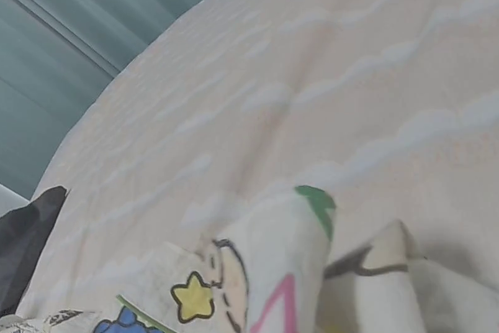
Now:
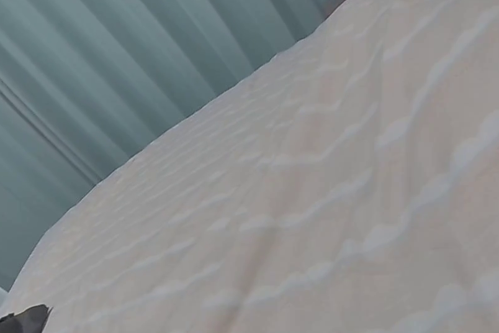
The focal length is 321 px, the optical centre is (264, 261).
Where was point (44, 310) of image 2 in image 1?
[61, 192]
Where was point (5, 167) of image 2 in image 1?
[22, 73]
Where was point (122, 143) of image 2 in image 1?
[141, 33]
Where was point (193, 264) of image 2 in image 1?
[226, 90]
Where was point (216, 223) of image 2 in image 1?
[253, 49]
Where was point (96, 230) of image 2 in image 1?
[117, 109]
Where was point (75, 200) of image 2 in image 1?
[97, 99]
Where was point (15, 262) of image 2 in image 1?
[40, 170]
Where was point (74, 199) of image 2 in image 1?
[96, 98]
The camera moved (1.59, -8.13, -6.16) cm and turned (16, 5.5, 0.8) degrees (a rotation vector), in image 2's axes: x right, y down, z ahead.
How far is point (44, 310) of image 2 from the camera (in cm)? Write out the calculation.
In image 1: (61, 192)
Lens distortion: too large to triangulate
Estimated depth ≈ 61.2 cm
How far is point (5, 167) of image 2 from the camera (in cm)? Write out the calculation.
In image 1: (22, 73)
Lens distortion: too large to triangulate
Estimated depth ≈ 152.3 cm
